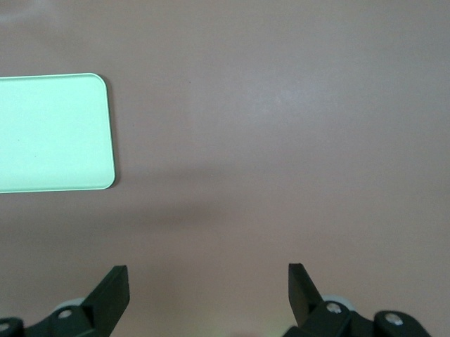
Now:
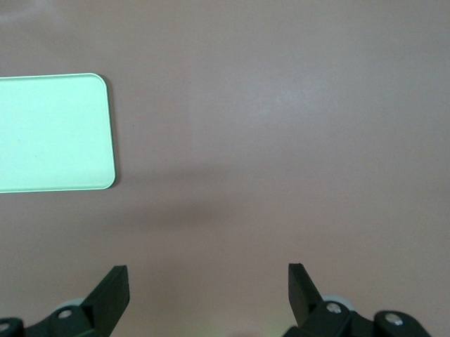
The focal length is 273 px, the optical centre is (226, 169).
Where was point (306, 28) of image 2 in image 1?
[306, 28]
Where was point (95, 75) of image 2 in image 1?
[95, 75]
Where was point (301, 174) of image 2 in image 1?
[301, 174]
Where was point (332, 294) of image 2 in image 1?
[332, 294]
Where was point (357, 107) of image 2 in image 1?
[357, 107]
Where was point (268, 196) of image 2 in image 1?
[268, 196]
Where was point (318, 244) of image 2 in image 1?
[318, 244]
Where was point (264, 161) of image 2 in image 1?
[263, 161]
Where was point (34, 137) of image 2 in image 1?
[33, 138]
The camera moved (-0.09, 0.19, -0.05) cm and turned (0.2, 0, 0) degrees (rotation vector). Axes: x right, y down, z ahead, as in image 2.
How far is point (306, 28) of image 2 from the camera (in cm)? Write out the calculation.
Match in image 1: (306, 28)
Lens distortion: small
Corrected for the turn = (306, 28) rotated by (-0.2, 0, 0) degrees = (306, 29)
Shift in y = 29 - 28 = 1 px, too small to triangulate
Estimated depth ≈ 58.6 cm
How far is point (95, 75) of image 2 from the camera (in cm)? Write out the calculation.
Match in image 1: (95, 75)
Lens distortion: small
Corrected for the turn = (95, 75) rotated by (-0.2, 0, 0) degrees = (95, 76)
Shift in y = 76 - 75 = 1 px, too small to triangulate
Estimated depth ≈ 60.7 cm
